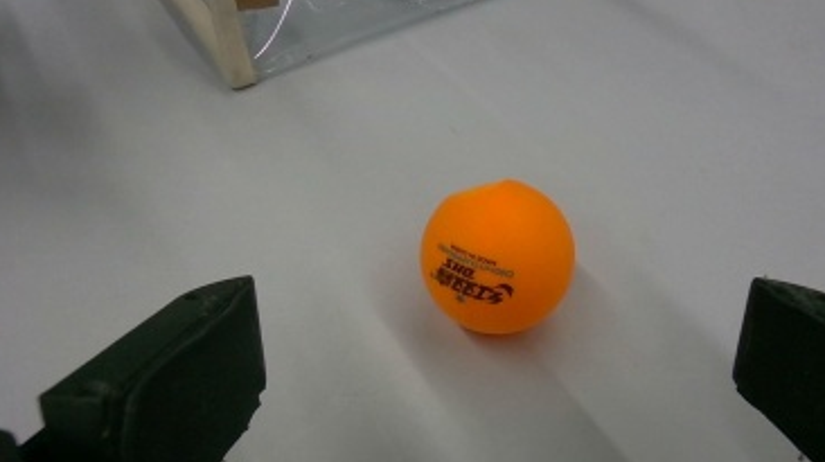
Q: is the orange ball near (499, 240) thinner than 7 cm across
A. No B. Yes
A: B. Yes
